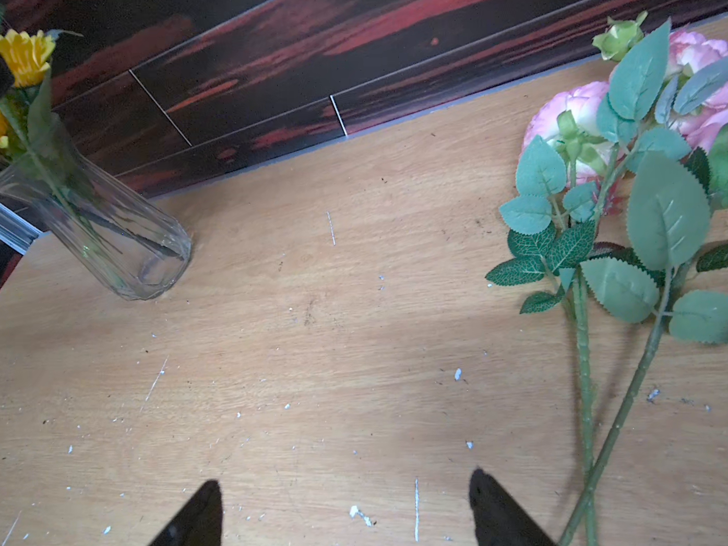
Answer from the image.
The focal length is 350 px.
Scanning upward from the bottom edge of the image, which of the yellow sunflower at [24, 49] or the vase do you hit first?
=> the vase
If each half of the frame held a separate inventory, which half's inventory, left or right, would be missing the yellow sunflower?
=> right
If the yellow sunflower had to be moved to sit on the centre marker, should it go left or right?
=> right
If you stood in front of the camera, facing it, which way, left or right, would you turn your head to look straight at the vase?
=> right
